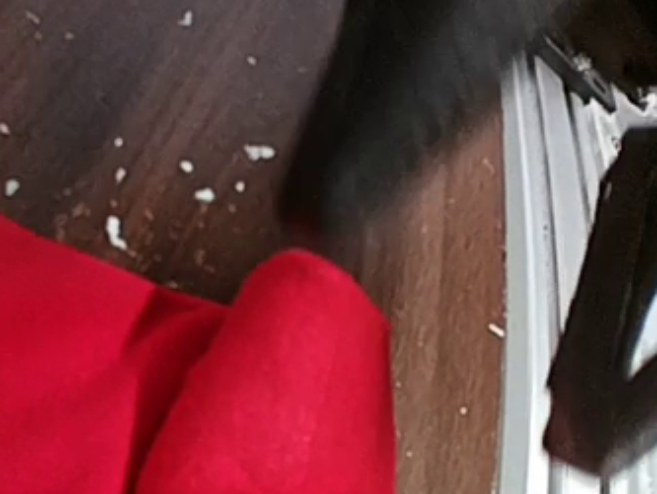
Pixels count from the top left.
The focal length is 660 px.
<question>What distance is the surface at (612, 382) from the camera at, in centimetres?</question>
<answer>about 9.2 centimeters</answer>
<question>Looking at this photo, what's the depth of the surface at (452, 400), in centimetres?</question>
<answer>about 16.2 centimeters</answer>
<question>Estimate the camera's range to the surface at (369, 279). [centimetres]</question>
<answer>about 16.1 centimeters</answer>
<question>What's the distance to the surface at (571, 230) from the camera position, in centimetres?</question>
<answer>about 24.9 centimeters</answer>
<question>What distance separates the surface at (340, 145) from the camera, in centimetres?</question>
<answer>about 6.5 centimeters</answer>
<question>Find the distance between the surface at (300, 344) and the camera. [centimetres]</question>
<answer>about 9.7 centimeters</answer>
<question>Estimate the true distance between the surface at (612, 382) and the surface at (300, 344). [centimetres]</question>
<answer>about 4.7 centimeters</answer>
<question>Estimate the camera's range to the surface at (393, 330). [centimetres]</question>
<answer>about 15.8 centimeters</answer>
